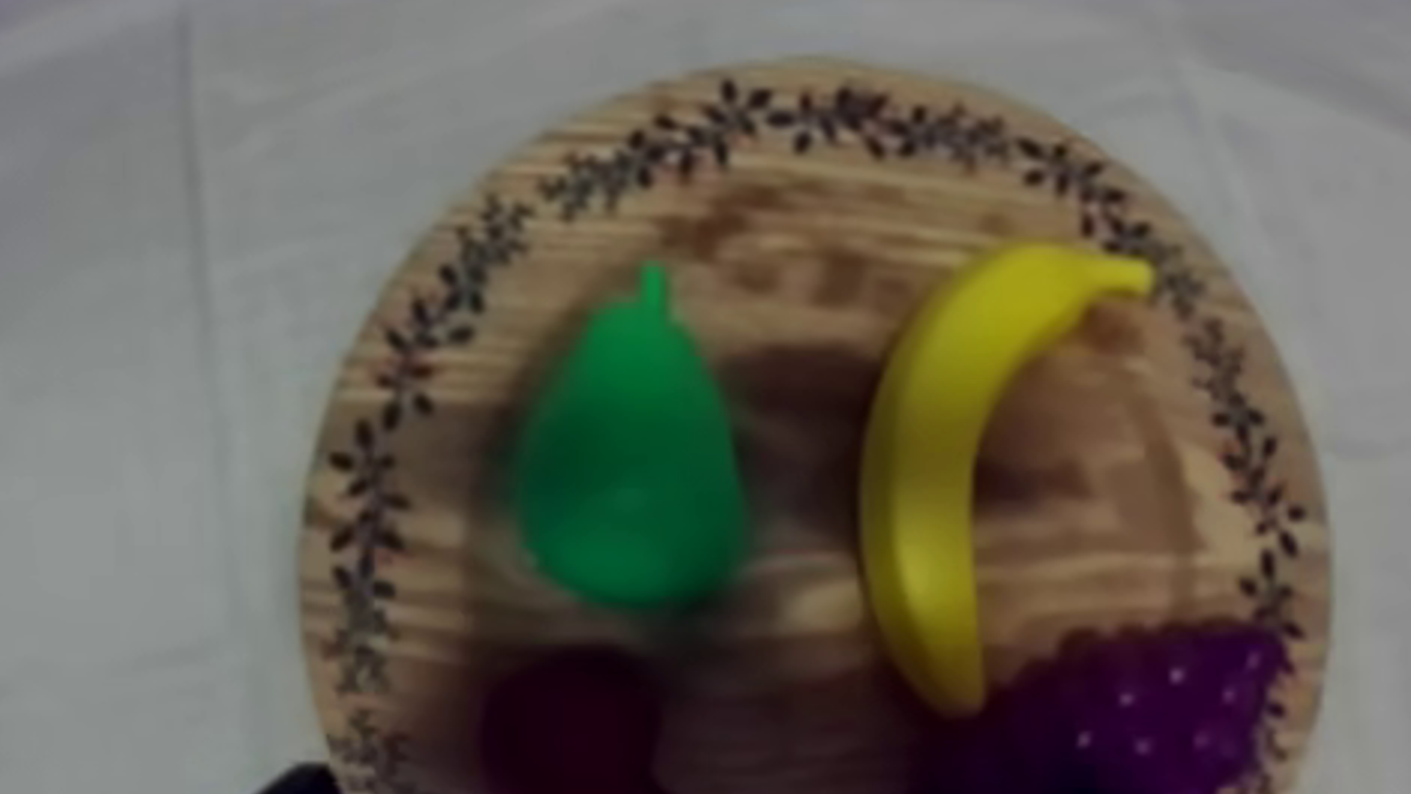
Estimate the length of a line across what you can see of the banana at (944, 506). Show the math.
True size: about 12.3 cm
Edges: (886, 650), (1051, 245)
Size in the image = sqrt((1051 - 886)^2 + (650 - 245)^2) = 437 px
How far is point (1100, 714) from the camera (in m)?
0.282
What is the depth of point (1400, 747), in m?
0.334
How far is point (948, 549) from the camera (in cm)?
29.7
